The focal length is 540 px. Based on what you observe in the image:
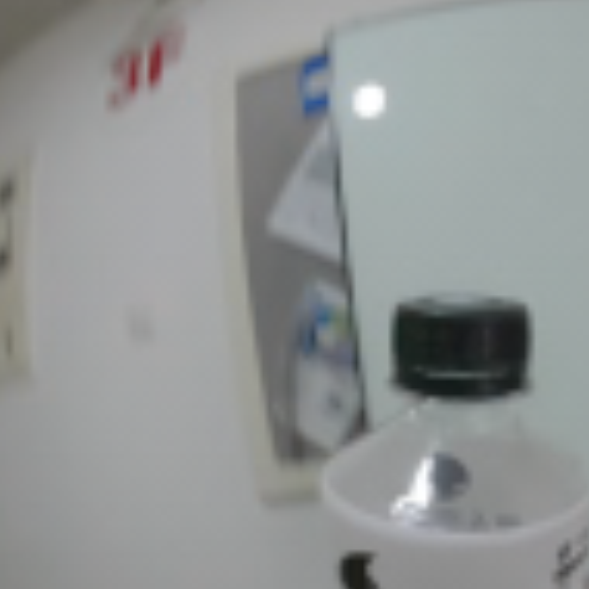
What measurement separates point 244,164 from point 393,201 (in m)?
0.620

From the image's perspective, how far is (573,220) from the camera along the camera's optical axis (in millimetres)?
623

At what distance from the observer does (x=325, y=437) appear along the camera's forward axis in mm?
1085

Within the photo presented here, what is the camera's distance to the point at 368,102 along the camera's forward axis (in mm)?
789

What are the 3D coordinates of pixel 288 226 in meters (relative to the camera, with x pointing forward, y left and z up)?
(1.188, 0.018, 0.149)

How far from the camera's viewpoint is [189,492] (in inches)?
47.43

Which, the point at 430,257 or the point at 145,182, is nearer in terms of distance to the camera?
the point at 430,257

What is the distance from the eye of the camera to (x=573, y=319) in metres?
0.589

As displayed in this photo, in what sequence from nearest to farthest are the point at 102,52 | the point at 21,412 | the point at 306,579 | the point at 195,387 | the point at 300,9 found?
the point at 306,579 → the point at 195,387 → the point at 300,9 → the point at 21,412 → the point at 102,52

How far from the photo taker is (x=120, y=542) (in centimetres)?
126.5

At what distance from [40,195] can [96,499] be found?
915 millimetres

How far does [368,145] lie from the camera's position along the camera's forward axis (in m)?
0.764

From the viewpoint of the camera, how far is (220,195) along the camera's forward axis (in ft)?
4.155

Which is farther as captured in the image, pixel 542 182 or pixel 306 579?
pixel 306 579

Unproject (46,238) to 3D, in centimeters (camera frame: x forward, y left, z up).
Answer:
(150.5, 76.4, 19.8)

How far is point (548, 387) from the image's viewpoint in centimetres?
57.8

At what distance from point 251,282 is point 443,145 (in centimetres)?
58.8

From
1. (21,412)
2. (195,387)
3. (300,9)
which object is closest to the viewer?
(195,387)

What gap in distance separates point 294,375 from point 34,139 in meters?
1.276

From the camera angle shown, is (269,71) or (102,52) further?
(102,52)

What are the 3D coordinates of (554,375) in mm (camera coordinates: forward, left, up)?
(579, -303, -90)

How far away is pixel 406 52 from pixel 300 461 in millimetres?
807

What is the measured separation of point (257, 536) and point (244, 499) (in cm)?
8.8
